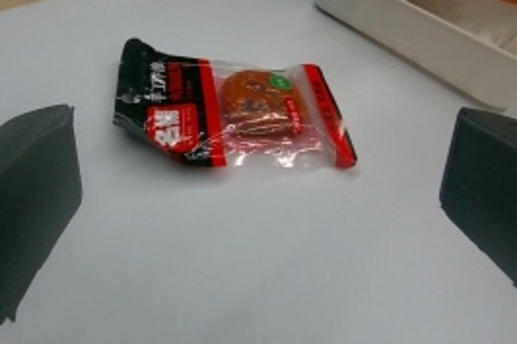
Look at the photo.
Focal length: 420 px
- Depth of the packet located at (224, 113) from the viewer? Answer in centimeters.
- around 27.8 centimeters
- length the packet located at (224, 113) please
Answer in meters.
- around 0.154 meters
